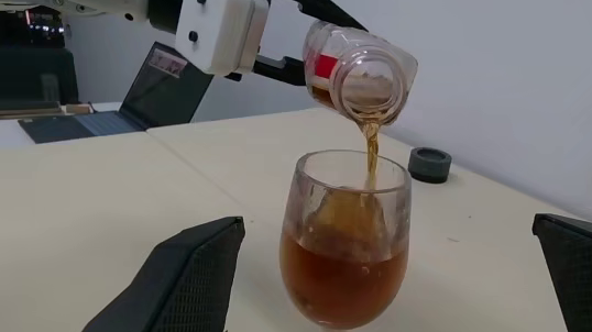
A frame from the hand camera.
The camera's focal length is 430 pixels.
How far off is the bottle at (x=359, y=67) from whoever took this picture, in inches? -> about 8.3 inches
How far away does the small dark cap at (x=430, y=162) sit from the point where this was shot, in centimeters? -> about 61.9 centimeters
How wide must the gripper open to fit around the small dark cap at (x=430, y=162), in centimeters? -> about 5.9 centimeters
